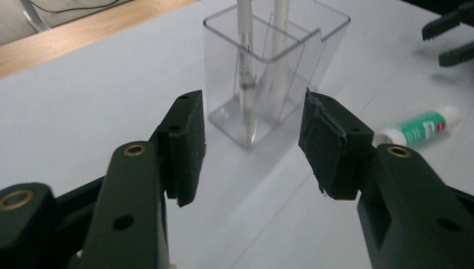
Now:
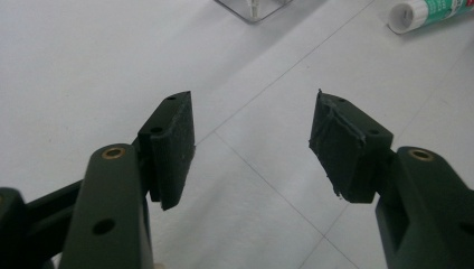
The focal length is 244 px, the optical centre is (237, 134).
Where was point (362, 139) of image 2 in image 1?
on the gripper
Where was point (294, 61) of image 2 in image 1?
[289, 192]
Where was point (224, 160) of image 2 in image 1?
out of view
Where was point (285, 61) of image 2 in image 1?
[281, 192]
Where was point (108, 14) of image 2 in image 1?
[106, 139]
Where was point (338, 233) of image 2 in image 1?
out of view
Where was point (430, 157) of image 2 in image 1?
on the gripper
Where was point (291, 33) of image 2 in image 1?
[284, 158]
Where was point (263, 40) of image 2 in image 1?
[258, 168]
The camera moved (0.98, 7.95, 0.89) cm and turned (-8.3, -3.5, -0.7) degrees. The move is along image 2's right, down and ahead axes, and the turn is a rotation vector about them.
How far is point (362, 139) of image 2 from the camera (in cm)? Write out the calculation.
In image 1: it moves with the camera, so can't triangulate
Depth by eye ~ 7.6 cm
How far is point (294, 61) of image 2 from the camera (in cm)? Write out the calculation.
In image 1: (289, 192)
Lens distortion: small
With the camera's turn undone = (289, 192) rotated by (8.3, 3.5, 0.7) degrees = (303, 157)
Disparity in y = 157 - 61 = 96 px
Pixels from centre = 157 - 134 = 23 px
Depth = (focal length * move down - pixels from centre * move ahead) / disparity = (244 * 7.95 - 23 * 0.89) / 96 = (1939.8 - 20.47) / 96 = 1919.33 / 96 = 20.0 cm
